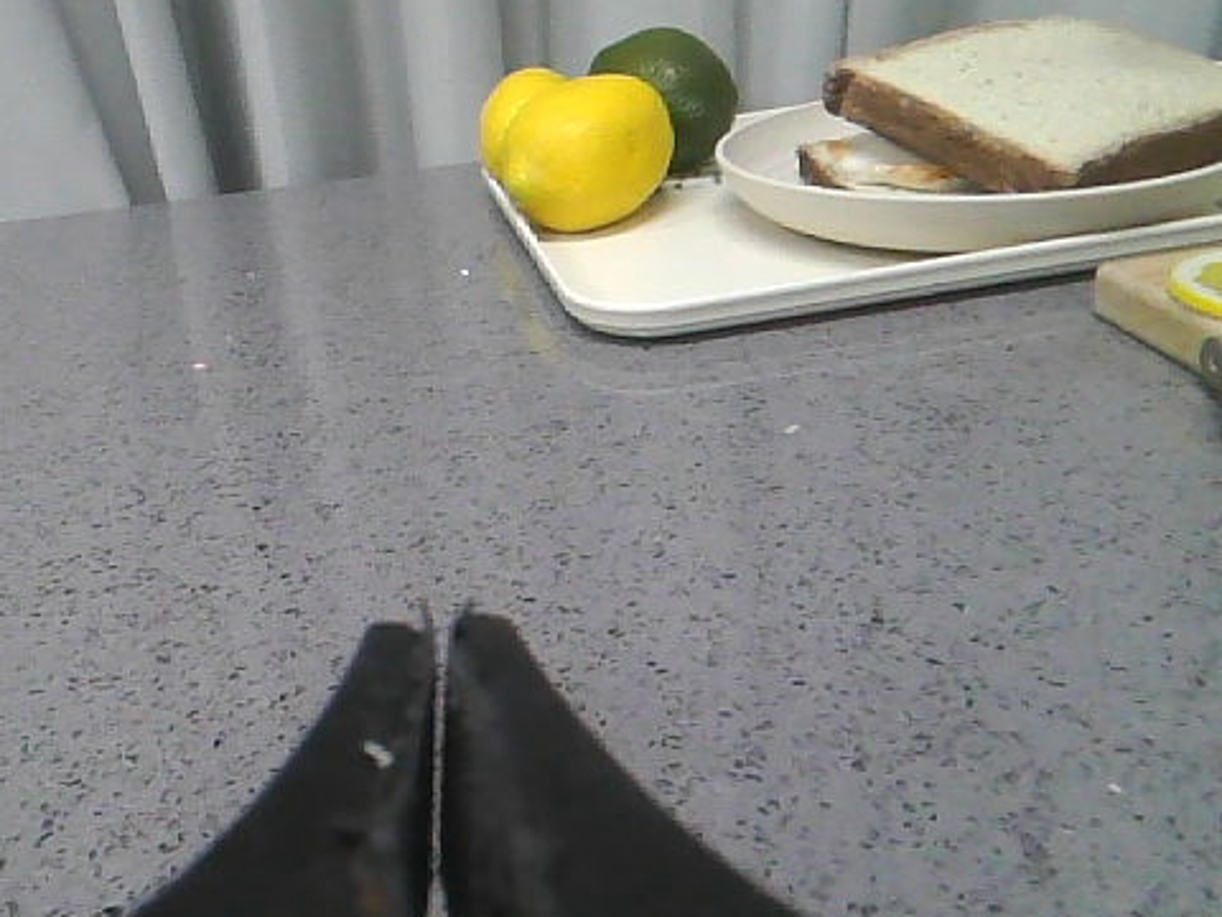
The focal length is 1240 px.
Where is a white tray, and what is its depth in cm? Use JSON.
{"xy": [696, 263], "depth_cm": 48.4}
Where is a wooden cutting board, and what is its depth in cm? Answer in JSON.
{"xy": [1131, 286], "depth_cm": 37.4}
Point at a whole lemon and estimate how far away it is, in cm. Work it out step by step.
Location: (589, 146)
Edge pixels: (505, 152), (670, 152)
Span in the image = 670 − 505 = 165 px
Physical span ≈ 7.1 cm
Depth = focal length × physical span ÷ span in the image = 1240 × 7.1 ÷ 165 = 53.4 cm
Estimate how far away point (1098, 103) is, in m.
0.46
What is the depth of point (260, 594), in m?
0.30
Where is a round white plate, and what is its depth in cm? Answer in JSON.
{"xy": [759, 149], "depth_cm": 55.7}
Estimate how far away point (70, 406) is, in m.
0.43
